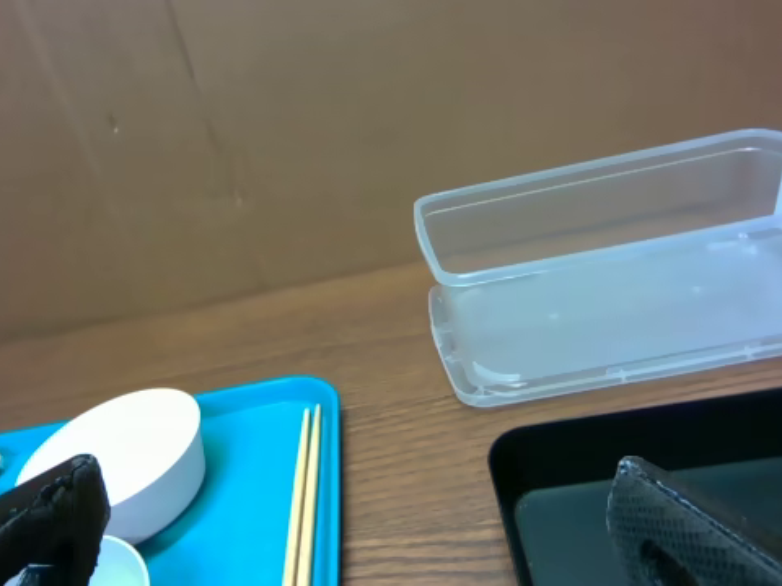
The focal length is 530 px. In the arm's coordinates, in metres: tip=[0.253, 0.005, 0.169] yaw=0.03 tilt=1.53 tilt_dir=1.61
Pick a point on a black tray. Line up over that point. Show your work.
Black tray: at (774, 448)
Spot straight below the gripper: below the image
Gap right in the image ~ 0.196 m
Gap up in the image ~ 0.149 m
Image right, in the arm's axes = (cos(yaw), sin(yaw)) = (cos(0.03), sin(0.03)) = (1.000, 0.030)
Image up, in the arm's axes = (-sin(yaw), cos(yaw)) = (-0.030, 1.000)
Move = gap right * image right + gap up * image up = 0.196 * (1.000, 0.030) + 0.149 * (-0.030, 1.000) = (0.192, 0.155) m
New position = tip + move = (0.253, 0.005) + (0.192, 0.155) = (0.445, 0.160) m
Distance to move = sqrt(0.192**2 + 0.155**2) = 0.247 m
Lined up to begin with (within 0.02 m)? 0.247 >= 0.02, so no
